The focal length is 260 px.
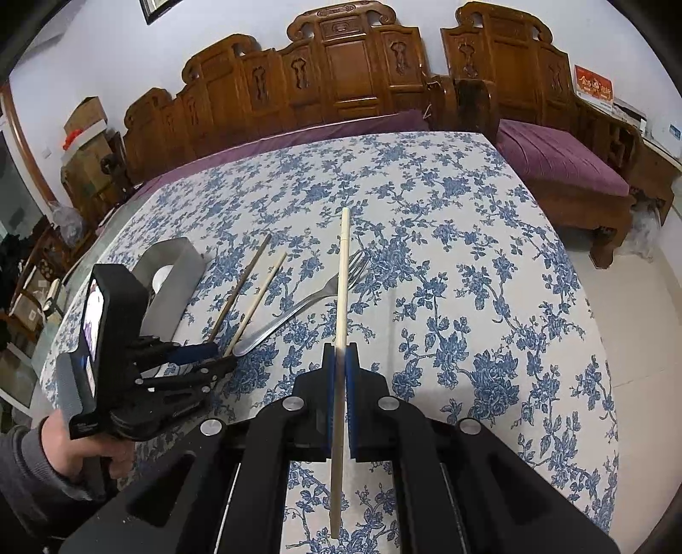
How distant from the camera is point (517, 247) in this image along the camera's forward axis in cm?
27.0

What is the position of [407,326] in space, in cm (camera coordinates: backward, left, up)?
(-24.2, -6.4, -3.7)

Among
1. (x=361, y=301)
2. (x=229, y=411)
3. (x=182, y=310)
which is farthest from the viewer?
(x=182, y=310)

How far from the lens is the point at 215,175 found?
2.118 feet

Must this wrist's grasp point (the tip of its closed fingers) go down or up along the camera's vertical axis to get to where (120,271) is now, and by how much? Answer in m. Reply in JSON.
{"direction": "up", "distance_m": 0.047}

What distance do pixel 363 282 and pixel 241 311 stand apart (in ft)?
0.486

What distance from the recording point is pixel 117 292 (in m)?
0.111

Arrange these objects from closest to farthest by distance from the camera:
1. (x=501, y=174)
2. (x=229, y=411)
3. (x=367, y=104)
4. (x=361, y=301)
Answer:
(x=229, y=411)
(x=361, y=301)
(x=501, y=174)
(x=367, y=104)

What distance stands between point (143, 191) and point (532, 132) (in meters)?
2.143

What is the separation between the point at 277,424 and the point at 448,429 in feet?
0.176

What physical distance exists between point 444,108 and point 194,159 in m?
1.486

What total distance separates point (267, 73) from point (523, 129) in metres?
1.229

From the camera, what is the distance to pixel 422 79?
853 millimetres

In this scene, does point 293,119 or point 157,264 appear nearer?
point 157,264

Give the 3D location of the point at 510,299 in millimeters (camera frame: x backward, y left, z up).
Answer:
(-231, -177, -13)

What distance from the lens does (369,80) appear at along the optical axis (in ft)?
3.046

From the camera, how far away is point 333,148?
0.560 meters

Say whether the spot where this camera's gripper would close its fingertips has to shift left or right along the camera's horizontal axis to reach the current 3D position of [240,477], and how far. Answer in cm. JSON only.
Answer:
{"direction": "left", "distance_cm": 2.4}

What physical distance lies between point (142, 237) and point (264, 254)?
0.453 meters

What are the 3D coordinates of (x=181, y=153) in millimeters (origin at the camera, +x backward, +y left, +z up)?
(-1318, 1026, 872)

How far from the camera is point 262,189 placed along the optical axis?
49.0 centimetres

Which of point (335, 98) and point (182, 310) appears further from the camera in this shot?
point (335, 98)

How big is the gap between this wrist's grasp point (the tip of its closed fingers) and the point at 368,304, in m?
0.143

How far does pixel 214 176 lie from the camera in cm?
64.1

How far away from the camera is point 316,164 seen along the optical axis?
514 millimetres

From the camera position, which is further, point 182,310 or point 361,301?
point 182,310

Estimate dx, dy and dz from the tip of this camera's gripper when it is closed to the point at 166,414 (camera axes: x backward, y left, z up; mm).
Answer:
(-4, 118, -48)
